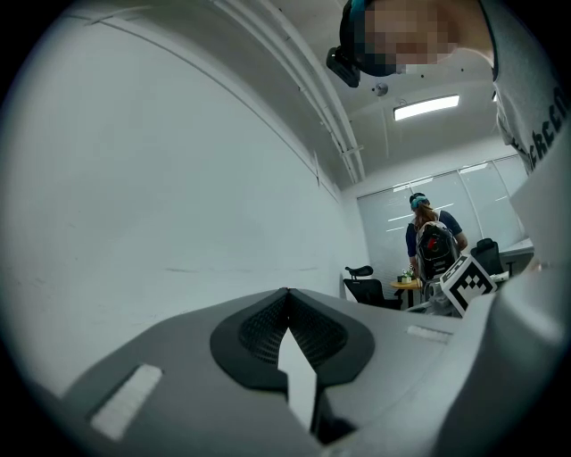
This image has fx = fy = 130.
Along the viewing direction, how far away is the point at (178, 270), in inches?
around 13.2 in
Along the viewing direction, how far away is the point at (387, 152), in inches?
around 80.0 in
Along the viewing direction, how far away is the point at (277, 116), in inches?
around 44.1 in
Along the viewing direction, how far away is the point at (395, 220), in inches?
around 78.4 in
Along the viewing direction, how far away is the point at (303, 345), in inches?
around 3.3 in
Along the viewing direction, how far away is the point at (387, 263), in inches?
around 76.9 in
